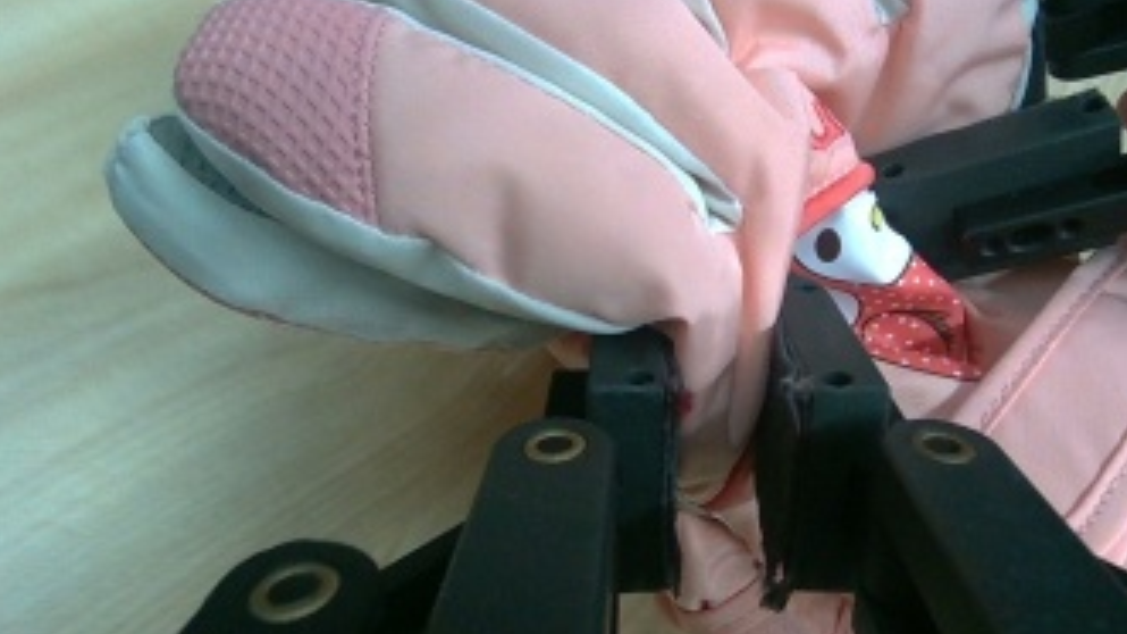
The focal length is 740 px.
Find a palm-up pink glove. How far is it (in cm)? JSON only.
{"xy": [539, 100], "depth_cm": 7.3}
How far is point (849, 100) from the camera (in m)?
0.092
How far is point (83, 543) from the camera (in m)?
0.145
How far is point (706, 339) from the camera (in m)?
0.084
